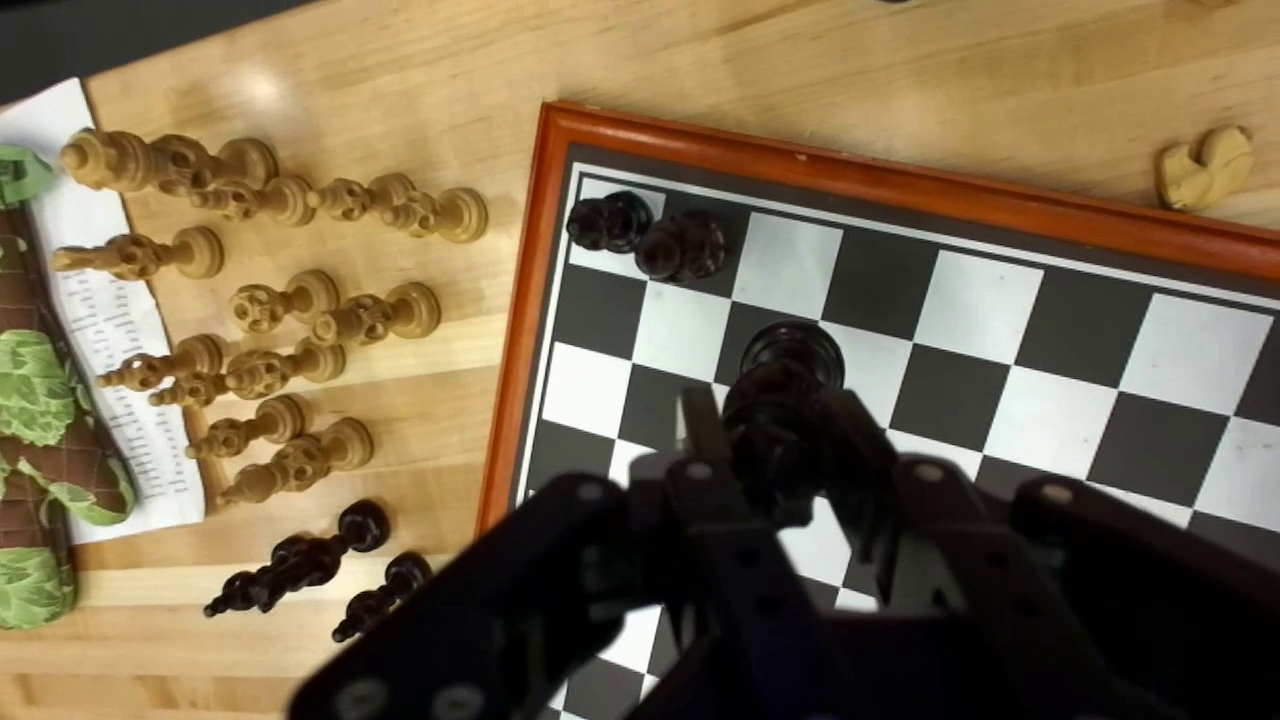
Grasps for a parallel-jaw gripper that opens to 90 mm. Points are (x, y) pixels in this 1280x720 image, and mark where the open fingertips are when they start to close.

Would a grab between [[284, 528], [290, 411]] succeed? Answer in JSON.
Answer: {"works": true}

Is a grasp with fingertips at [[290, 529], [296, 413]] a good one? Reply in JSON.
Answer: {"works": true}

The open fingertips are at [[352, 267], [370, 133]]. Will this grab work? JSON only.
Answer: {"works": true}

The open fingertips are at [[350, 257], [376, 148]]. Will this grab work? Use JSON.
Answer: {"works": true}

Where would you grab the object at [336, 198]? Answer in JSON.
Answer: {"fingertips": [[359, 237], [360, 164]]}

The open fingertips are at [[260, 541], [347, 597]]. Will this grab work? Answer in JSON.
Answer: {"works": true}

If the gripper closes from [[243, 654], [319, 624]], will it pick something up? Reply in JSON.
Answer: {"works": false, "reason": "misses"}

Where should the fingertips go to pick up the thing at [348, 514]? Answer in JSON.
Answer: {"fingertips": [[277, 538], [330, 597]]}

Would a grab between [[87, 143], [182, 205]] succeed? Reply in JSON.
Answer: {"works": true}

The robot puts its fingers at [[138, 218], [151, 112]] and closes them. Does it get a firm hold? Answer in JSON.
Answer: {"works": true}

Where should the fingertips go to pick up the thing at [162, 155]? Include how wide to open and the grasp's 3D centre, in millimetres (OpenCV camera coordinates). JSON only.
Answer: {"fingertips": [[128, 240], [176, 103]], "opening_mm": 71, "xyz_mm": [-224, -86, 336]}

